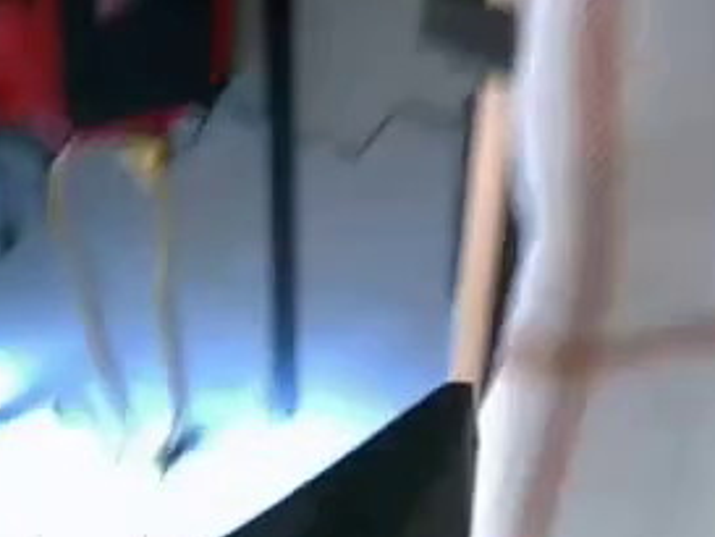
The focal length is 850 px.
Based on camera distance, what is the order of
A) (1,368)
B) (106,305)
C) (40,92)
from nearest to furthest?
(40,92)
(106,305)
(1,368)

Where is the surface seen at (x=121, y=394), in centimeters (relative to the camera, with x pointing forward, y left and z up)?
(226.4, 55.6, -30.8)

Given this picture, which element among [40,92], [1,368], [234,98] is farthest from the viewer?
[1,368]

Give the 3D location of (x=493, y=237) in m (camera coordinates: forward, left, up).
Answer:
(0.247, -0.040, 0.009)

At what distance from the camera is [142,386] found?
2182mm

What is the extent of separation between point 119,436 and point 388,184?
1.295 metres

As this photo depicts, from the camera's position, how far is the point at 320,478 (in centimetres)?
7.5

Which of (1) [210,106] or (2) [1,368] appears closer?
(1) [210,106]

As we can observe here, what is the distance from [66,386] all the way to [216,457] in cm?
57.2

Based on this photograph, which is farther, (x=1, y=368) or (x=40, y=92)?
(x=1, y=368)

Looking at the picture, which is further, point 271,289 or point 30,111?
point 271,289

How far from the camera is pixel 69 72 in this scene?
1272mm

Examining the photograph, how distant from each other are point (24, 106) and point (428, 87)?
0.551 meters

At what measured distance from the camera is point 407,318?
1484mm

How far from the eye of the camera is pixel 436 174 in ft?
4.331

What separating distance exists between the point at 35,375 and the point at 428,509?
2.627 m

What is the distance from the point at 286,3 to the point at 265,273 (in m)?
0.524

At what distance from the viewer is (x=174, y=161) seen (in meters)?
1.730

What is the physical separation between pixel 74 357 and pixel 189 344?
0.519 metres

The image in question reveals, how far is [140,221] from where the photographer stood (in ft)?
6.220

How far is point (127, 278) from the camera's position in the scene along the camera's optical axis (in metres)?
2.021

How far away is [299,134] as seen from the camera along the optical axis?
1.478m

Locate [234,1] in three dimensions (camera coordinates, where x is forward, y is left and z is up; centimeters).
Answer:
(141.7, 18.6, 42.5)
